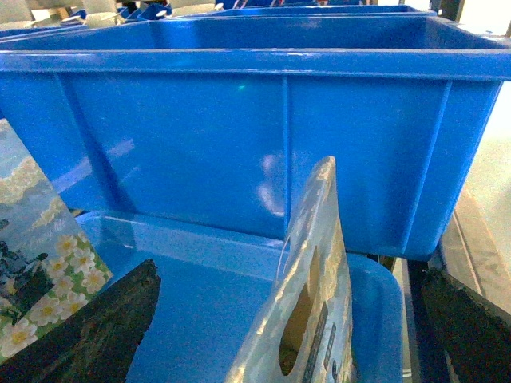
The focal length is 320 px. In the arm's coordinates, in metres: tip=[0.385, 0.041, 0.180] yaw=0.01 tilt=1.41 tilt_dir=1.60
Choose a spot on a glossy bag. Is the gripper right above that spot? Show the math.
Glossy bag: pixel (307, 287)
Where the gripper would land: (289, 270)
Gap right in the picture ≈ 0.005 m
Gap up in the picture ≈ -0.001 m
Picture right, in the arm's axes = (cos(yaw), sin(yaw)) = (cos(0.01), sin(0.01)) = (1.000, 0.010)
Picture up, in the arm's axes = (-sin(yaw), cos(yaw)) = (-0.010, 1.000)
Move = gap right · picture right + gap up · picture up = 0.005 · (1.000, 0.010) + (-0.001) · (-0.010, 1.000) = (0.005, -0.001) m
Goal = tip + move = (0.385, 0.041) + (0.005, -0.001) = (0.390, 0.040) m
Length of the move = √(0.005² + (-0.001)²) = 0.005 m
Lined up (within 0.02 m)? 0.005 < 0.02, so yes
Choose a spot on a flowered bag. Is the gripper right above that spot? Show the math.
Flowered bag: pixel (44, 264)
Where the gripper would land: (289, 270)
Gap right in the picture ≈ -0.192 m
Gap up in the picture ≈ 0.092 m
Picture right, in the arm's axes = (cos(yaw), sin(yaw)) = (cos(0.01), sin(0.01)) = (1.000, 0.010)
Picture up, in the arm's axes = (-sin(yaw), cos(yaw)) = (-0.010, 1.000)
Move = gap right · picture right + gap up · picture up = -0.192 · (1.000, 0.010) + 0.092 · (-0.010, 1.000) = (-0.193, 0.090) m
Goal = tip + move = (0.385, 0.041) + (-0.193, 0.090) = (0.192, 0.131) m
Length of the move = √((-0.193)² + 0.090²) = 0.213 m
Lined up (within 0.02 m)? 0.213 ≥ 0.02, so no
